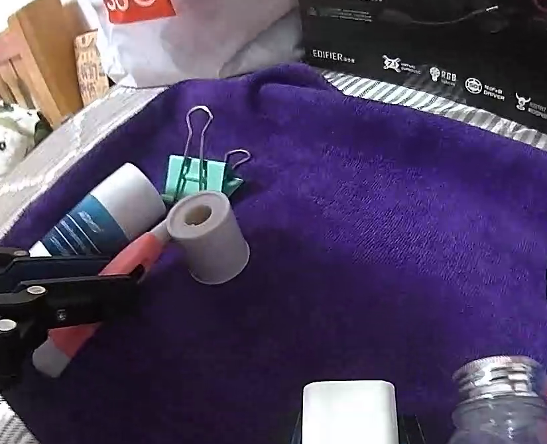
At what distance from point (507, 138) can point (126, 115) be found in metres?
0.31

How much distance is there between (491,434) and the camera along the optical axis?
82mm

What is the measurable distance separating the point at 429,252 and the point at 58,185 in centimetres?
20.9

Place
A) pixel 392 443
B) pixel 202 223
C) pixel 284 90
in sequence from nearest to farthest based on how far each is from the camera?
pixel 392 443 → pixel 202 223 → pixel 284 90

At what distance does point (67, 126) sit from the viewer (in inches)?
15.36

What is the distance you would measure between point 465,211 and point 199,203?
0.392 ft

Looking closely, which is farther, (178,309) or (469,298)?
(178,309)

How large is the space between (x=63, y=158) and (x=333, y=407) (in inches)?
13.28

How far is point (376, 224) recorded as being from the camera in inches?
7.16

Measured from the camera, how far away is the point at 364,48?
0.29m

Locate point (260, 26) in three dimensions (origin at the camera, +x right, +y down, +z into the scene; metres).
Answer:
(-0.017, -0.164, 0.314)

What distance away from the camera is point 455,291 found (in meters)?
0.15

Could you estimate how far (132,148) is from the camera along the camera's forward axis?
25.4 cm

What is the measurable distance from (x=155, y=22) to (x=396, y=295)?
0.919 feet

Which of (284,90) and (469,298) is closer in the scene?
(469,298)

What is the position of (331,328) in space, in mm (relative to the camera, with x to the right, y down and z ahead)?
(22, 40, 150)

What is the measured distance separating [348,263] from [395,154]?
0.07 m

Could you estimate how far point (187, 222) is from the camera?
17.2 centimetres

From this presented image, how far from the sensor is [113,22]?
31.3cm

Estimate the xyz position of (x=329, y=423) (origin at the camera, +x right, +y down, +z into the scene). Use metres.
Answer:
(0.013, 0.051, 0.093)

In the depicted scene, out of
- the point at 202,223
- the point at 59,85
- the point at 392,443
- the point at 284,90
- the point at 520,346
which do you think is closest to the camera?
the point at 392,443

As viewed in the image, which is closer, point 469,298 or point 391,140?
point 469,298

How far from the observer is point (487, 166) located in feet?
0.56
